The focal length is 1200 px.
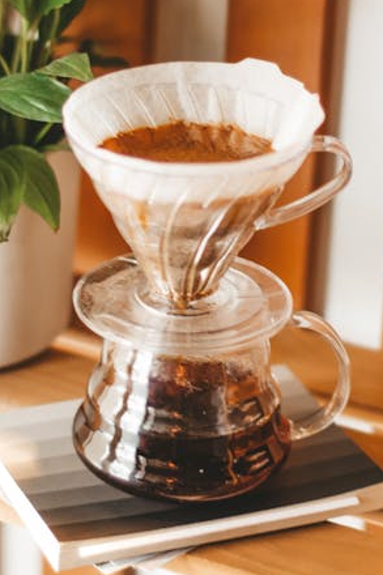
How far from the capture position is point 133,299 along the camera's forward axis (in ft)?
2.84

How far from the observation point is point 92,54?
3.44 feet

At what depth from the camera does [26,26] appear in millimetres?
928

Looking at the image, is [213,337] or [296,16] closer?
[213,337]

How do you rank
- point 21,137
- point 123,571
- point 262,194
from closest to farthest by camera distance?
point 262,194 → point 21,137 → point 123,571

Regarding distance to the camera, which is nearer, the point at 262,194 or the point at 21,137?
the point at 262,194

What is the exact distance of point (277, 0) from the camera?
1.02 m

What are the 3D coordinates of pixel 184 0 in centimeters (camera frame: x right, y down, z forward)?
(-1, -26, 108)

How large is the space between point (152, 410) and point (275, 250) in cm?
32

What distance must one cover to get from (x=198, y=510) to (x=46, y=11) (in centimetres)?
40

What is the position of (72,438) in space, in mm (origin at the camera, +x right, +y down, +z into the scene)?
(-90, 114, 915)

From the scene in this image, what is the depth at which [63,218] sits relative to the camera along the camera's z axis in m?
1.02

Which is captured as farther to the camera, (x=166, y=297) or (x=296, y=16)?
(x=296, y=16)

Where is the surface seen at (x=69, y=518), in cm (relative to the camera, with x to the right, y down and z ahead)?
(-8, 16, 83)

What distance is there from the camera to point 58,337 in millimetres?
1088

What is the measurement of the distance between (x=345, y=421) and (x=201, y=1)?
0.41 m

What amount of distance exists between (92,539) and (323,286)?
0.42m

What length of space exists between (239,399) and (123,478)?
100 mm

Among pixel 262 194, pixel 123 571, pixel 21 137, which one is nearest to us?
pixel 262 194

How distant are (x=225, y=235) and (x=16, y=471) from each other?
24cm

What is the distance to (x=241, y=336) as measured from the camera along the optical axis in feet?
2.71

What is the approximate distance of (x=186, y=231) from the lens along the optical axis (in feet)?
2.53

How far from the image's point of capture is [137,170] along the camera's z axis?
0.73 metres
